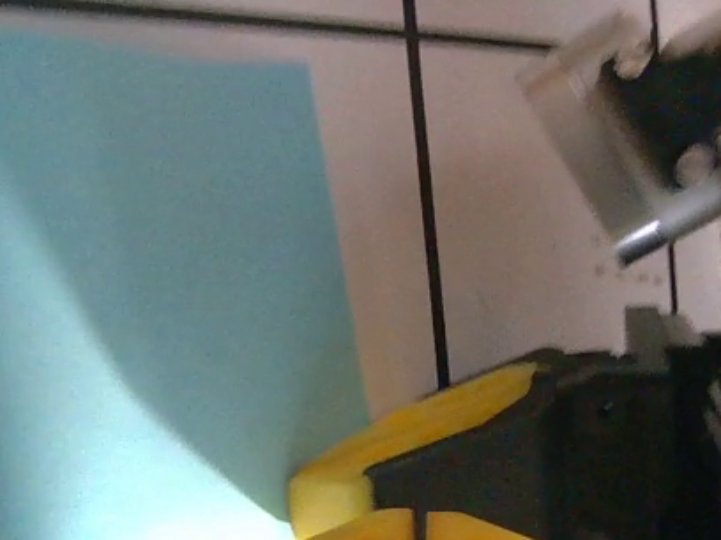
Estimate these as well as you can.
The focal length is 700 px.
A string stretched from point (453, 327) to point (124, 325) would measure 8.4 centimetres.
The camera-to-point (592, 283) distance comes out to 21.4 centimetres.
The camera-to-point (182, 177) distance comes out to 15.2 centimetres.
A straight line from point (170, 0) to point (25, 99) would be 3.7 centimetres long.
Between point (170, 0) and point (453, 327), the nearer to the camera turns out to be point (170, 0).
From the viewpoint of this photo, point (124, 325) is 14.6 centimetres away.
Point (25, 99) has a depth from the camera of 13.8 centimetres.
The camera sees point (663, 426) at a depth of 11.6 centimetres.
